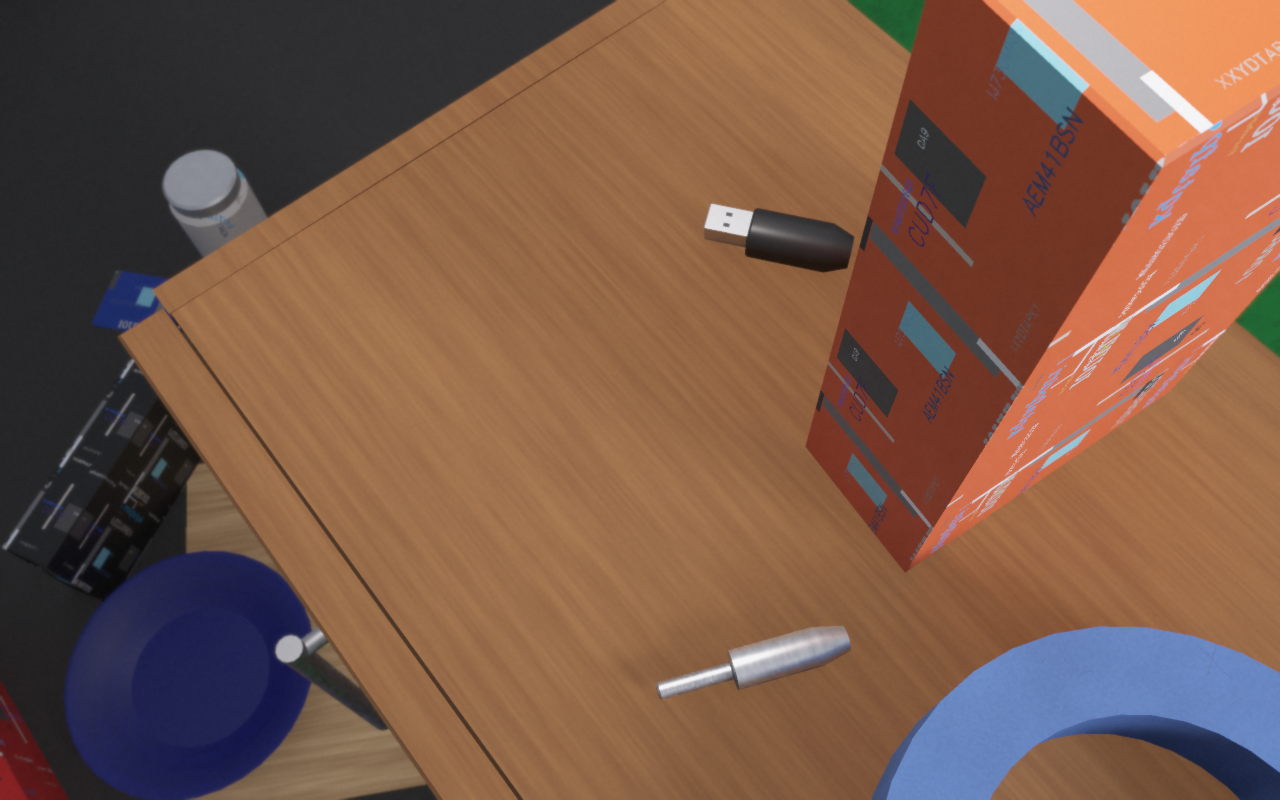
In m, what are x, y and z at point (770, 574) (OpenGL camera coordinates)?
(0.031, -0.042, -0.273)

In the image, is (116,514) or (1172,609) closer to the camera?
(1172,609)

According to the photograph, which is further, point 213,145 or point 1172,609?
point 213,145

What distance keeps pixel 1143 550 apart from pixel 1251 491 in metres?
0.033

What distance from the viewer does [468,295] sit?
309 mm

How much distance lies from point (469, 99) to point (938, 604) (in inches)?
7.74

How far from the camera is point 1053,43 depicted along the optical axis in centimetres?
13.6

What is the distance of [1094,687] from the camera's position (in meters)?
0.236

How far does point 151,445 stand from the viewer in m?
0.814

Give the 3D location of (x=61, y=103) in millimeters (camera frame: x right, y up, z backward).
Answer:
(-533, 273, -1042)

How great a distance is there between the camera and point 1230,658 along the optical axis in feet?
0.780

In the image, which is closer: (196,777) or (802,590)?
(802,590)

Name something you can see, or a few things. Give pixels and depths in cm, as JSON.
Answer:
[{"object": "plug", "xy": [766, 660], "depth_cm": 25.5}, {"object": "box", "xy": [108, 491], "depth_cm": 78.5}]

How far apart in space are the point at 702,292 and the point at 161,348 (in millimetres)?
146

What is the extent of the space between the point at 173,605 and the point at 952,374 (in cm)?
75.6

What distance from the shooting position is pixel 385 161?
328mm

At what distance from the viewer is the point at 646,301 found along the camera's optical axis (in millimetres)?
306

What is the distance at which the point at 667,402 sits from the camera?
0.962ft
